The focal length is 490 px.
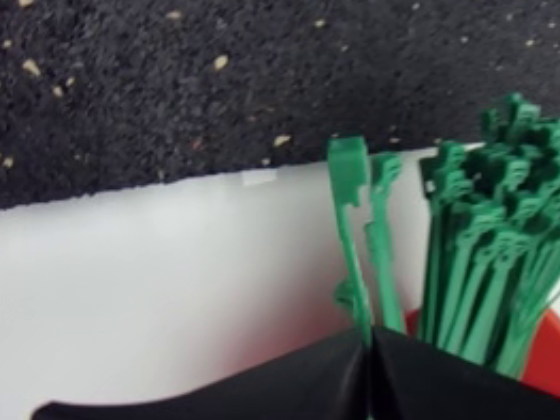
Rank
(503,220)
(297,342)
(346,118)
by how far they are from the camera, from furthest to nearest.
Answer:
(297,342)
(346,118)
(503,220)

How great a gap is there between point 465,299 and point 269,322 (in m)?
0.096

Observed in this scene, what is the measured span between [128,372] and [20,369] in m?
0.045

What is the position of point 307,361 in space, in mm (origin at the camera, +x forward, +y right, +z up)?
(77, 4, -25)

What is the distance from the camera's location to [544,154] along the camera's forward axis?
0.441 feet

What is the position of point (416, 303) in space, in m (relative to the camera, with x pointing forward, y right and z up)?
(0.257, 0.074, -0.052)

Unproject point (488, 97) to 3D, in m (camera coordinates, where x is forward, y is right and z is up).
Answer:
(0.235, 0.109, 0.061)

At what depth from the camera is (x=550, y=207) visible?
0.134 m

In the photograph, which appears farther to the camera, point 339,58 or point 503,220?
point 339,58

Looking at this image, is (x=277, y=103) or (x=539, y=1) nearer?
(x=277, y=103)

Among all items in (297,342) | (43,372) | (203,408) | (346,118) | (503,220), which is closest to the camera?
(203,408)

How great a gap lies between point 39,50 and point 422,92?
0.531 ft

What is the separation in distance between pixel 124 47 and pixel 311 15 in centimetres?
7.1

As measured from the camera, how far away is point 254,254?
200 mm

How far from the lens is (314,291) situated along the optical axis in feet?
0.724

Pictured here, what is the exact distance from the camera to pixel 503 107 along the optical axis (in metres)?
0.159

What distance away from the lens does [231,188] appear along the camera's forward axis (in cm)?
18.7

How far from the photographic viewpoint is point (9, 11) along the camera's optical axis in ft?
0.398

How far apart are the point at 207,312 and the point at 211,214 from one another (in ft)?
0.135

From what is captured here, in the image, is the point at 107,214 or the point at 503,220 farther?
the point at 107,214

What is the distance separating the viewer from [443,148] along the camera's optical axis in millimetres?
141

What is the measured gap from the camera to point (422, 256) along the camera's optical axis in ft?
0.808

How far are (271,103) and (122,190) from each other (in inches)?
2.44
